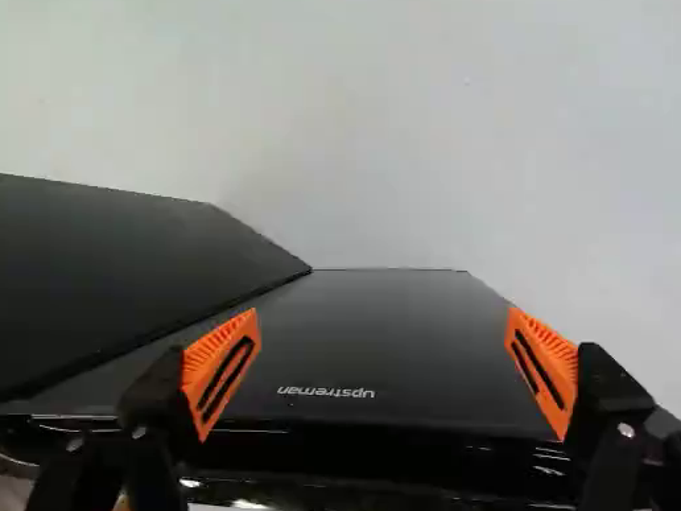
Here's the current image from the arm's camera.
> Which has the lower depth value, the spot at (242, 281) or the spot at (152, 186)? Reply in plain English.
The spot at (242, 281) is closer to the camera.
> What is the distance between the camera and the spot at (358, 248) in inches? Reply in plain English.
Approximately 38.1 inches.
> Judging from the image, how far is the spot at (525, 345) from the spot at (247, 16) in inches? Reply in plain English.
It's about 47.8 inches.
> Which of the spot at (247, 16) and the spot at (285, 396) is at the greater distance from the camera? Reply in plain English.
The spot at (247, 16) is the more distant one.
> Quick one: depth of the spot at (525, 345) in inches? Reply in plain English.
5.8 inches.
> What depth would a depth sensor at the camera report for the spot at (360, 9) in inches? Reply in plain English.
That's 36.0 inches.
